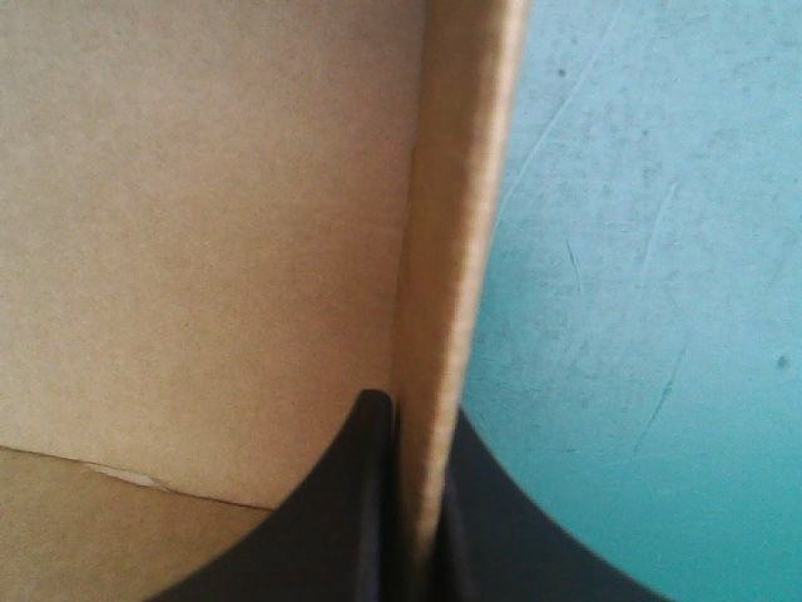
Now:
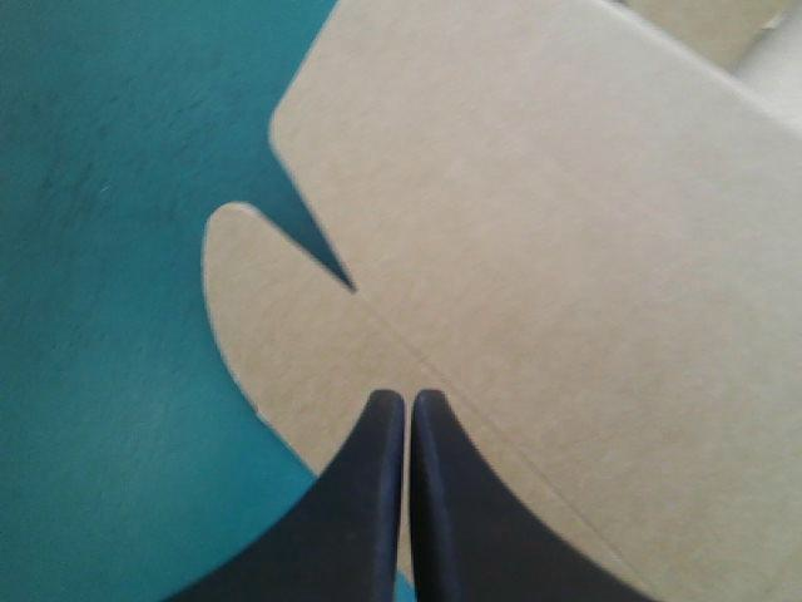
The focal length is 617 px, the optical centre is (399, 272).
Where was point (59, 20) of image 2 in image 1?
out of view
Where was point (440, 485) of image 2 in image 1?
on the gripper
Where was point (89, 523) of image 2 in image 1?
out of view
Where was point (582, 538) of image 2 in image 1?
out of view
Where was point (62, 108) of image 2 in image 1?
out of view
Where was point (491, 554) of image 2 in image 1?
on the gripper
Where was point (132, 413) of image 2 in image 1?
out of view
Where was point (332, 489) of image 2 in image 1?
on the gripper
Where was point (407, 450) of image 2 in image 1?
on the gripper
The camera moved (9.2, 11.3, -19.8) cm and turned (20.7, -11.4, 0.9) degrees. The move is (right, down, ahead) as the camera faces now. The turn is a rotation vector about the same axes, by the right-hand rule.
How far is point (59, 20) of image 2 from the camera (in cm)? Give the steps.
Match in image 1: out of view, so can't triangulate
Depth by eye ≈ 45.2 cm
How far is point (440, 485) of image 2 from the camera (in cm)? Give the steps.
Match in image 1: it moves with the camera, so can't triangulate
Depth by eye ≈ 8.4 cm
